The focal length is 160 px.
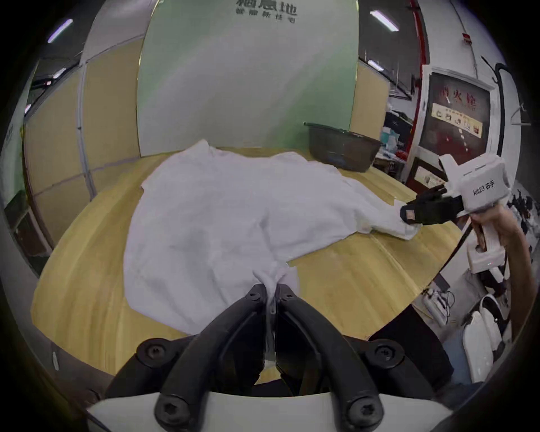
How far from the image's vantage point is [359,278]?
0.197 metres

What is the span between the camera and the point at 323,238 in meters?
0.249

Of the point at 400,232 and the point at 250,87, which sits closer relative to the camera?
the point at 400,232

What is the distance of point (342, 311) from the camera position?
156mm

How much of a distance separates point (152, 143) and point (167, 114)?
15.8 cm

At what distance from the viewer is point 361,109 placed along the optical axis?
728 mm

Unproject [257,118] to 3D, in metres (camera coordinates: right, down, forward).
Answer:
(-0.059, -0.460, 0.658)

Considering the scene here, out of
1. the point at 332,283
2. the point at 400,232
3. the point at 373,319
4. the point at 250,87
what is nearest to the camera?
the point at 373,319

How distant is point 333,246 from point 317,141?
53.4 cm

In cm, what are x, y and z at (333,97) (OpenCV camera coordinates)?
(34.2, -64.3, 66.4)

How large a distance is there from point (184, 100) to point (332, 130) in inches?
24.79

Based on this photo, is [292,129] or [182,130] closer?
[182,130]

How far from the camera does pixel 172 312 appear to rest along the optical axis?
130 mm

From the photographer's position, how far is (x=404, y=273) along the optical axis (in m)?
0.194

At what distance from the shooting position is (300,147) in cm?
79.5

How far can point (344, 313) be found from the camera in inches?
6.02

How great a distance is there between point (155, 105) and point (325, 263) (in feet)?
2.806

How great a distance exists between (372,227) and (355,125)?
83.9cm

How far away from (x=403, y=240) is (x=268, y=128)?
28.05 inches

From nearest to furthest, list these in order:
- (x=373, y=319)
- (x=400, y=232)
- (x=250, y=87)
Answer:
(x=373, y=319)
(x=400, y=232)
(x=250, y=87)

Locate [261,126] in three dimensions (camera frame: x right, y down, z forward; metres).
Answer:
(-0.043, -0.432, 0.684)

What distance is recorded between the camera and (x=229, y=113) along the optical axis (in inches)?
24.05

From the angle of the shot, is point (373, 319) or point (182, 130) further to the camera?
point (182, 130)
